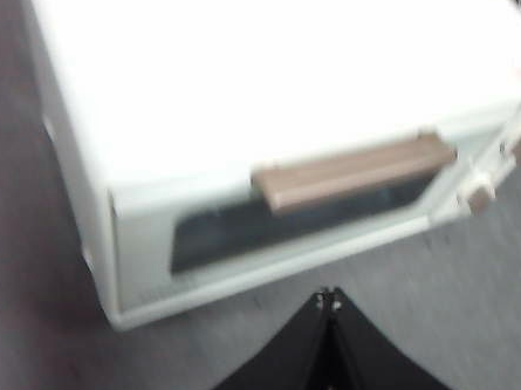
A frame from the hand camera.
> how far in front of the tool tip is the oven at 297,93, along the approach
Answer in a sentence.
In the pointing direction, the distance still to close between the jaws and the oven at 297,93 is 21.9 centimeters.
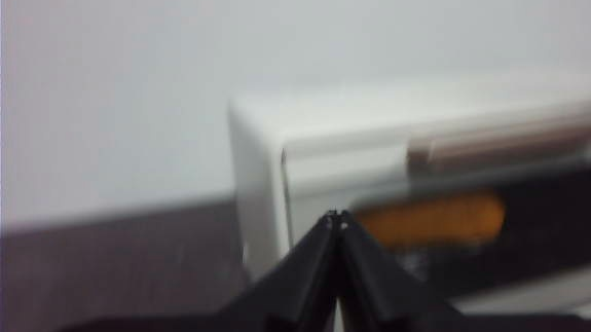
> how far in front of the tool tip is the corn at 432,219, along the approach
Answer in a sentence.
In the pointing direction, the distance still to close between the jaws and the corn at 432,219 is 15.1 centimeters.
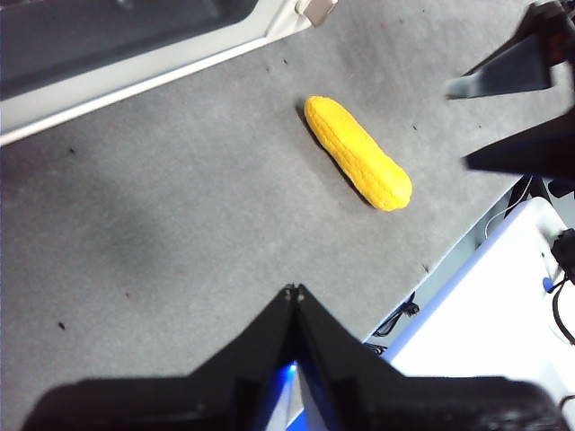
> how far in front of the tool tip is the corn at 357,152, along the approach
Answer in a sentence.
In the pointing direction, the distance still to close between the jaws and the corn at 357,152 is 26.7 centimeters.
